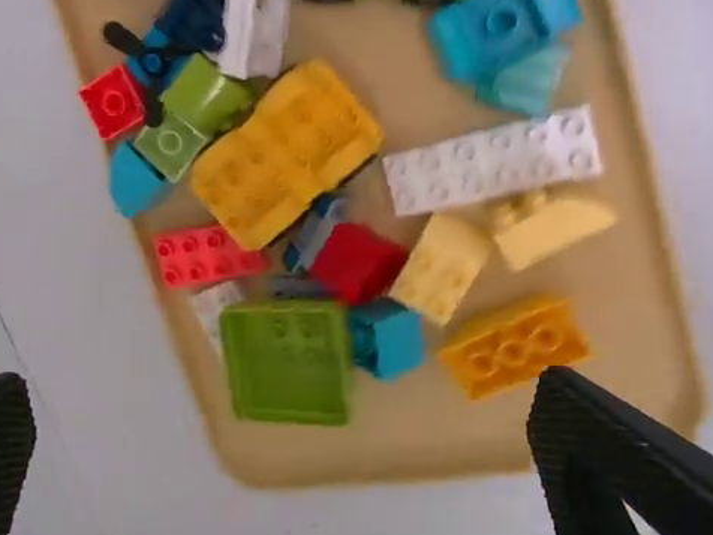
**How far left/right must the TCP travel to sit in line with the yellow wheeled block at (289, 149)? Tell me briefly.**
I'd say 0.5 centimeters right.

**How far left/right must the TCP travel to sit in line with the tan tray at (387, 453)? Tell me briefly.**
I'd say 6.2 centimeters right.

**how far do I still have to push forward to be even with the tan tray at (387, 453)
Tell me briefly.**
Close to 16.8 centimeters.

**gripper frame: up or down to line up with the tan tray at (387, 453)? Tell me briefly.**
Move the gripper down.

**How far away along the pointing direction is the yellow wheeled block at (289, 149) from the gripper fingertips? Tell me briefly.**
About 20.5 centimeters along the axis.

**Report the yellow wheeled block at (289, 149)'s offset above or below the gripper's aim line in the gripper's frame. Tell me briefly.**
It's 3.9 centimeters down in the gripper's frame.

